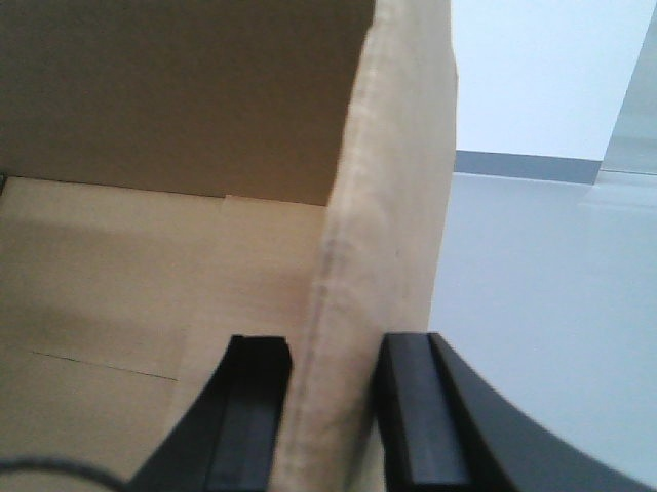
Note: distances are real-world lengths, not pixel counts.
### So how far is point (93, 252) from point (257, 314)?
Point (93, 252) and point (257, 314) sit about 5.5 inches from each other.

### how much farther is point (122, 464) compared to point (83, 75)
The depth offset of point (122, 464) relative to point (83, 75) is 4.3 inches.

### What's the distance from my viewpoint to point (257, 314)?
The depth at point (257, 314) is 13.1 inches.

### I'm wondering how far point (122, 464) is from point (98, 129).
From point (98, 129) to point (122, 464) it is 8.3 inches.

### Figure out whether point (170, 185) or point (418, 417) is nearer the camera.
Of point (418, 417) and point (170, 185), the shallower in depth is point (418, 417).

